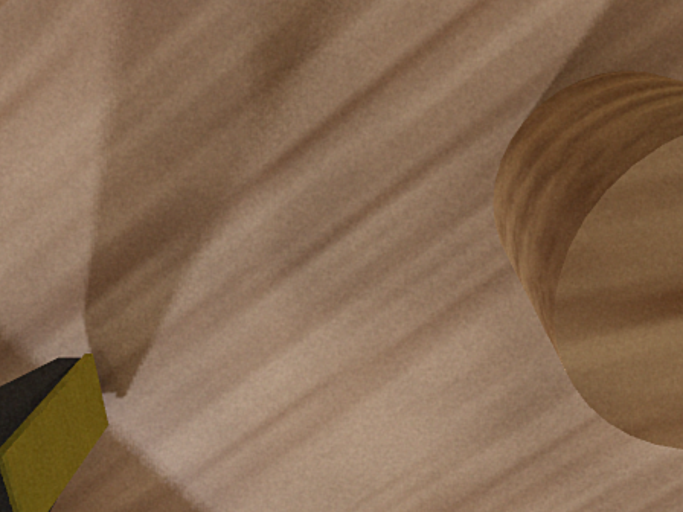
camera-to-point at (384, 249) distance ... 10 centimetres
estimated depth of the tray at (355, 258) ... 10 centimetres
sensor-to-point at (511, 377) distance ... 11 centimetres
